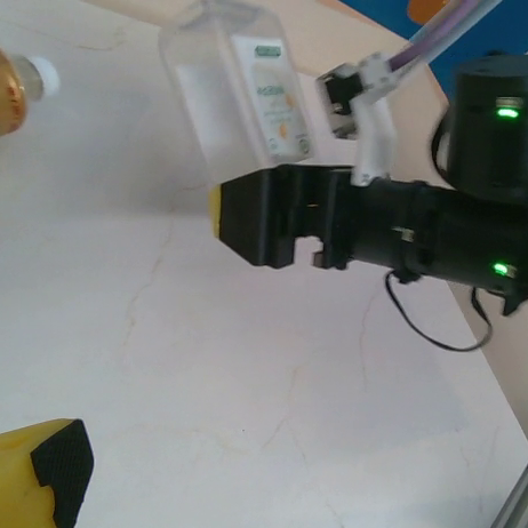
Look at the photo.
(1) How far should you strafe to line up with the white cap at x=46, y=69?
Solution: 199 mm left
(2) With 100 mm more along my pointing direction, would I still be short of the white cap at x=46, y=69?
Solution: yes
(3) Looking at the wrist feed, should the fingers be moved up or down to point at the white cap at x=46, y=69?
Solution: up
